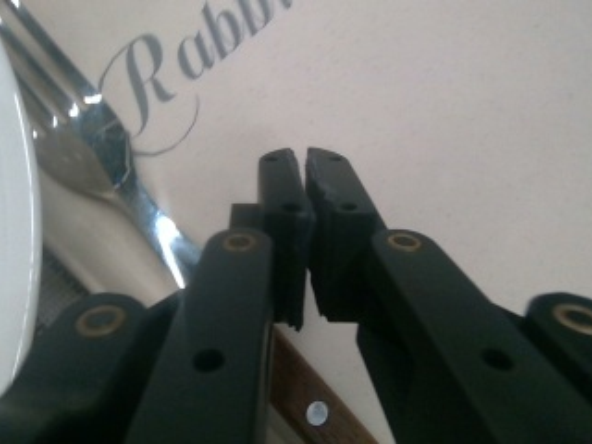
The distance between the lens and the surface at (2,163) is 74 millimeters.
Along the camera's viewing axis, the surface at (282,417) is 105 millimeters out.
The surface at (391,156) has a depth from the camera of 134 millimeters.
